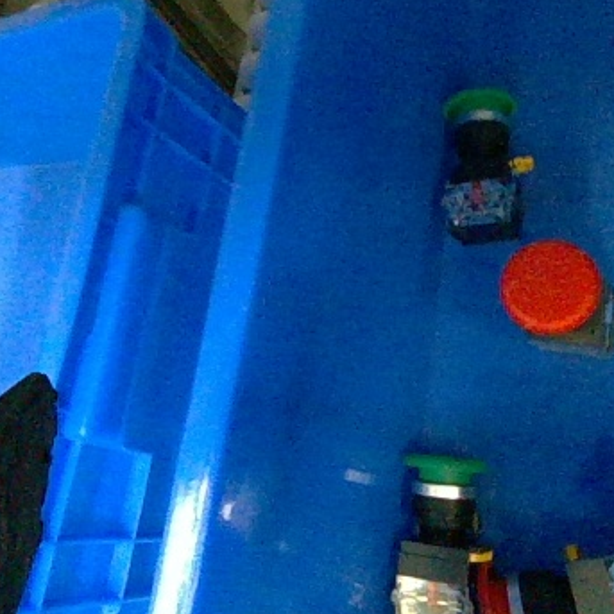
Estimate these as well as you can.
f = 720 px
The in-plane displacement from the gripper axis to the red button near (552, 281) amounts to 9.9cm right and 8.4cm down.
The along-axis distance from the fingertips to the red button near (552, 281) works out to 15.6cm.
